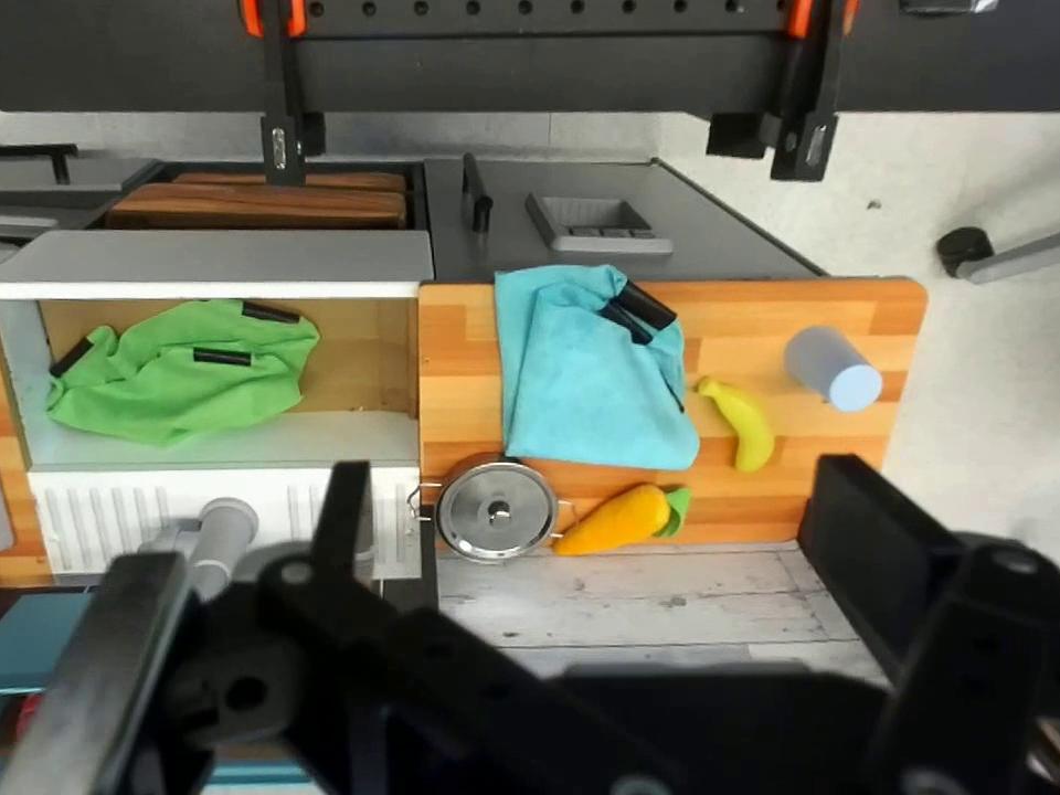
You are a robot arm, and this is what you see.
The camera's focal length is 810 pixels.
To describe the cup compared to the blue cloth near column 597, row 387 in real life, which word is accurate, bigger or smaller? Format: JSON
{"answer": "smaller"}

If the cup stays put and the lid is nudged so they touch, which way is the lid nudged, right or left, as the camera sees it? Format: JSON
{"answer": "right"}

A puck slides from the cup horizontally toward the left border of the image. Will it go over the image's central vertical line? Format: JSON
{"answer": "yes"}

Which half of a mirrored copy of this photo contains the banana, right or left? Format: JSON
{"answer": "left"}

If a cloth is pulled across the picture starting from the left edge, which gets covered first: the lid or the banana? Format: JSON
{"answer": "the lid"}

